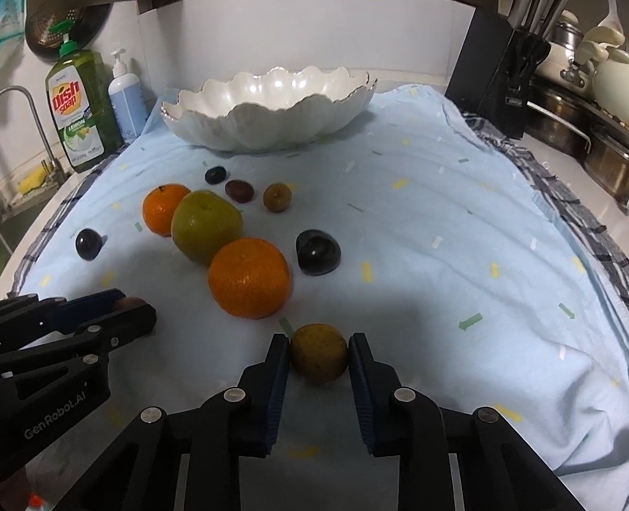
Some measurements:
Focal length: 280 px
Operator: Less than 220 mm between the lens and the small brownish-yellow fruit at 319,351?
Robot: Yes
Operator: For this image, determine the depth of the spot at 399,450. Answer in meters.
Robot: Approximately 0.061 m.
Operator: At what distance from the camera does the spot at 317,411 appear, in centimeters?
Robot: I'd estimate 11.1 cm.
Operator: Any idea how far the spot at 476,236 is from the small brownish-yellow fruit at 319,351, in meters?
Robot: Looks like 0.153 m.
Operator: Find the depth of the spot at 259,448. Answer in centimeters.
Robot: Estimated at 6.0 cm.
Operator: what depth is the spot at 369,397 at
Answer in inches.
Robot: Approximately 3.0 in.
